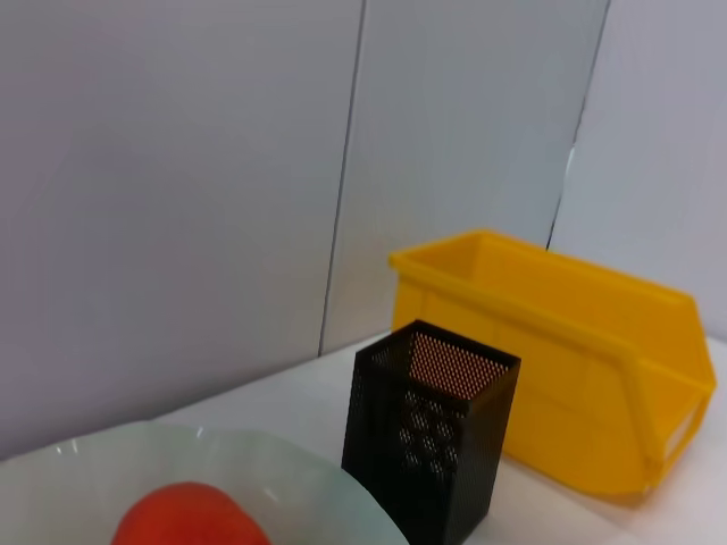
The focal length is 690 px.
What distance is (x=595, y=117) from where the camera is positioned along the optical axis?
0.823 metres

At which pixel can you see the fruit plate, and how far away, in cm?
(297, 470), 37.7 cm

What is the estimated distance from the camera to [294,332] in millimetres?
574

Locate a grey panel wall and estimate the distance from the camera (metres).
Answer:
(183, 193), 0.448 metres

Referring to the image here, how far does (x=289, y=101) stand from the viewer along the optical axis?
0.488 m

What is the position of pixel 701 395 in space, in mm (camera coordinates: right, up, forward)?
(248, -86, 502)

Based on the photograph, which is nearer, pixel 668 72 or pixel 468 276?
pixel 468 276

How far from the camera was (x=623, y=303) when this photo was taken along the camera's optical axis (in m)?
0.542

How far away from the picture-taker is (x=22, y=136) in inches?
14.33

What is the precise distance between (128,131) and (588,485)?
36.8cm

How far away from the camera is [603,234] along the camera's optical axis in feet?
2.772

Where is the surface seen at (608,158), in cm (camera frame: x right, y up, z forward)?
(29.8, 13.9, 82.3)

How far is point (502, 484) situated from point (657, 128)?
1.639 feet

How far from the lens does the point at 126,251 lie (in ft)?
1.416

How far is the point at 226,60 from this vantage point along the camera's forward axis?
0.440 m

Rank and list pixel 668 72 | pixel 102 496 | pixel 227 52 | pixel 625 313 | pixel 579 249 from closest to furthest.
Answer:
pixel 102 496, pixel 227 52, pixel 625 313, pixel 668 72, pixel 579 249

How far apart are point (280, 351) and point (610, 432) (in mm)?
260

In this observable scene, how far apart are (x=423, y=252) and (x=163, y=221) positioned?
7.84 inches

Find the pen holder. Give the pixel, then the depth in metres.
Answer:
[432, 444], 0.364 metres

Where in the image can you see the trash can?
[568,353]

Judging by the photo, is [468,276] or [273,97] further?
[468,276]
